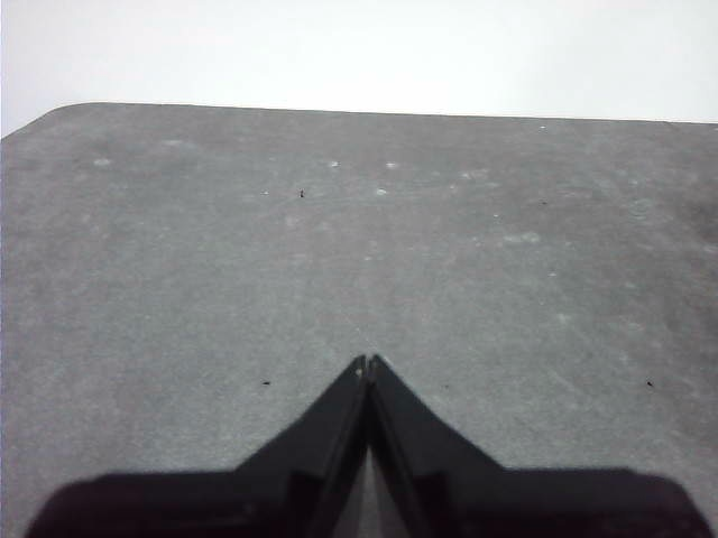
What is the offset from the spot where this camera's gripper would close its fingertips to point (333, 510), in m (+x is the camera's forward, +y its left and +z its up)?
(-0.047, 0.006, -0.013)

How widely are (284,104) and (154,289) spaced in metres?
0.42

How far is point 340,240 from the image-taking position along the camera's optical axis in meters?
0.41

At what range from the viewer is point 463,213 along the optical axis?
461 mm

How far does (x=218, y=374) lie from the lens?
280mm

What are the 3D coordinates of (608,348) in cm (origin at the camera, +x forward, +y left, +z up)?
(31.6, -14.9, -4.8)

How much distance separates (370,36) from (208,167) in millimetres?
285

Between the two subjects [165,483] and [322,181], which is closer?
[165,483]

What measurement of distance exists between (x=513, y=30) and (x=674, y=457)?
56.3cm

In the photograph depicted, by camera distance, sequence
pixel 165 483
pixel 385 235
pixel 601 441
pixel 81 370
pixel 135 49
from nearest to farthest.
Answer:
pixel 165 483 → pixel 601 441 → pixel 81 370 → pixel 385 235 → pixel 135 49

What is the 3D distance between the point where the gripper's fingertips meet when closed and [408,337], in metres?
0.18

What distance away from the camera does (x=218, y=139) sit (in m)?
0.58

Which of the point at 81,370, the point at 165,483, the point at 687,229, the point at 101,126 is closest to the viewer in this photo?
the point at 165,483

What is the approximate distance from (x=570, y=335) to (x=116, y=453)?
0.26 metres

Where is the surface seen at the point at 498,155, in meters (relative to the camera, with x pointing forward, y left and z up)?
(0.585, -0.150, 0.131)

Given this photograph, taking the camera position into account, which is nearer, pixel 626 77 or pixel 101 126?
pixel 101 126

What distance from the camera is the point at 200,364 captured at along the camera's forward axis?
285 millimetres

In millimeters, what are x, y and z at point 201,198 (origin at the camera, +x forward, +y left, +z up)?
(457, 149, 63)

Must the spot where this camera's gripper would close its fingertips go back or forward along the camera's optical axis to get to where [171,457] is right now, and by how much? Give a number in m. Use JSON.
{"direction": "forward", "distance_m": 0.103}

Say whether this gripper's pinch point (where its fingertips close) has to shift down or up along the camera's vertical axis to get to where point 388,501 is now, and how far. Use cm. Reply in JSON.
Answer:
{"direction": "down", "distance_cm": 1.7}

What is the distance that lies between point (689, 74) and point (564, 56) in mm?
177

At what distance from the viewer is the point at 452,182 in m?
0.52

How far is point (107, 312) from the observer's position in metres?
0.32

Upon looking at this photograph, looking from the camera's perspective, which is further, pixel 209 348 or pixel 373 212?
pixel 373 212

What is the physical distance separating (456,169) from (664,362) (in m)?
0.30

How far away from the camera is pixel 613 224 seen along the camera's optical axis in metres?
0.46

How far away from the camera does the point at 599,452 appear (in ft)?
0.82
